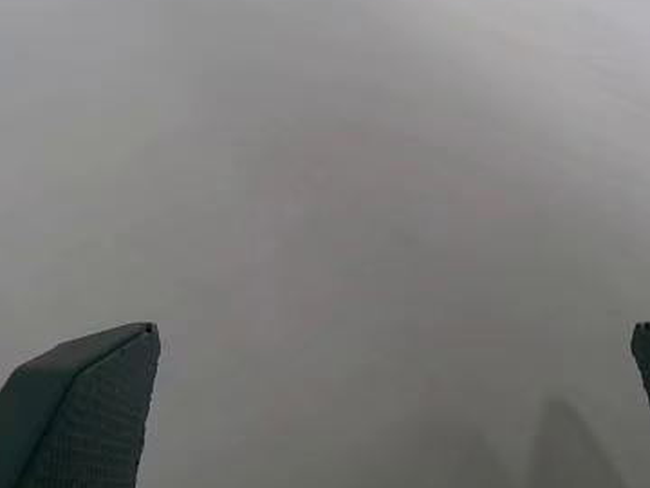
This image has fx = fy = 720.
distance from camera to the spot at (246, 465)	10 centimetres
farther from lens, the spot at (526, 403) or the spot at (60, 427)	the spot at (526, 403)
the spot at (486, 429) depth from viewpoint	11 centimetres
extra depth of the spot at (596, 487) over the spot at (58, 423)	3 centimetres
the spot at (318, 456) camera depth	11 centimetres
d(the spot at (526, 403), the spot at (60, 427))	7 centimetres
